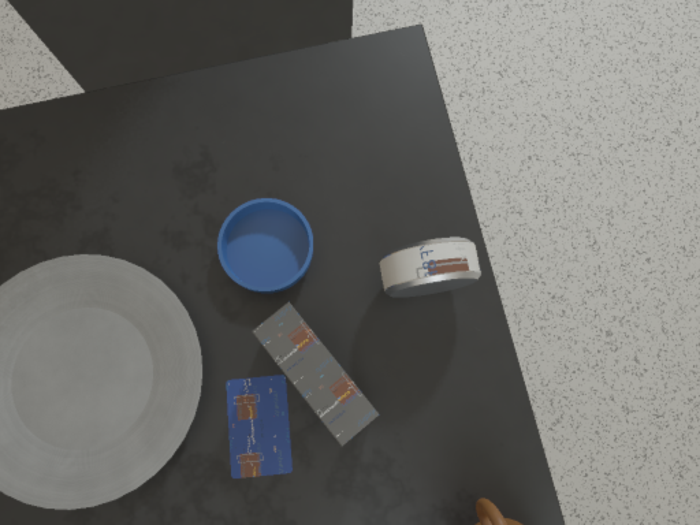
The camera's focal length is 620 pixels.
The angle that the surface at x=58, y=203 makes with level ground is 0 degrees.
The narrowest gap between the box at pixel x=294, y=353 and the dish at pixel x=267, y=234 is 0.023 metres.
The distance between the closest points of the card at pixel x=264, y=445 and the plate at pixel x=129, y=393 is 0.025 metres.
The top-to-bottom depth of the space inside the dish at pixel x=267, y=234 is 0.019 metres.
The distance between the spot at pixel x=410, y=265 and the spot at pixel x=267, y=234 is 0.156 metres.
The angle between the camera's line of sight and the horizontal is 78 degrees.
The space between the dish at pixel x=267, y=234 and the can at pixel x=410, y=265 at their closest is 0.063 metres.
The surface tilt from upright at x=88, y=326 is 90 degrees.
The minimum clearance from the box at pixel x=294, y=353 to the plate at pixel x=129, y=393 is 0.054 metres.
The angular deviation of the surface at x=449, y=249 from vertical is 74 degrees.
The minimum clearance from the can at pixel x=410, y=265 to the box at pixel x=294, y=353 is 0.071 metres.
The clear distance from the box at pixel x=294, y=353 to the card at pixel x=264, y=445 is 0.005 metres.
